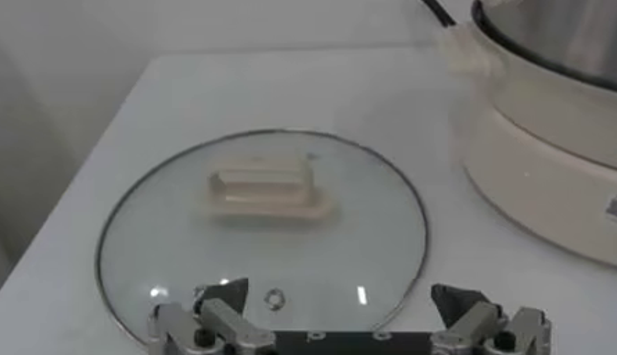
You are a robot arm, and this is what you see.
Now determine: point (x=488, y=140) or point (x=17, y=169), which is farther from the camera? Return JSON.
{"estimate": "point (x=17, y=169)"}

What's the range from the camera to point (x=45, y=326) (millimeters)? No need to be exact. Return JSON.
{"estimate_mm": 339}

Tell me how far into the scene point (x=424, y=133) sits, measured from the camera. I need it in millimeters. No need to be exact. Return JSON.
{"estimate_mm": 503}

Point (x=261, y=35) is how far from the camera (millimeters)? No need to be exact. Return JSON.
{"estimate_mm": 668}

does point (x=194, y=103) sit further than 280mm away from the lens
Return JSON.
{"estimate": true}

